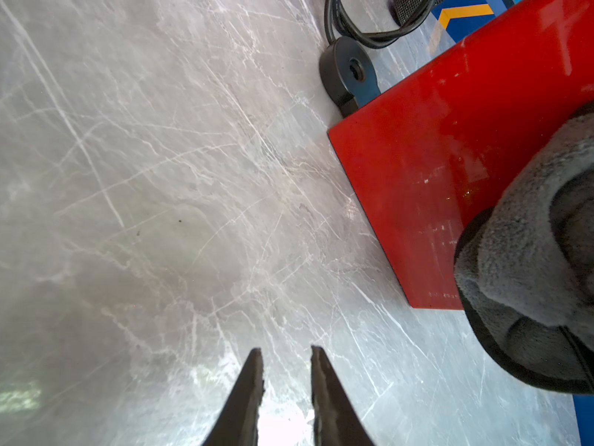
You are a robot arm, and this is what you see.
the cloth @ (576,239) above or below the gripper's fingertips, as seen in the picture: Above.
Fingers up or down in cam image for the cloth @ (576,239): Up.
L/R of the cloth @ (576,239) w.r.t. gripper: Right.
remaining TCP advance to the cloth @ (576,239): 3.2 centimetres.
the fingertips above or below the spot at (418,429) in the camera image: Above.
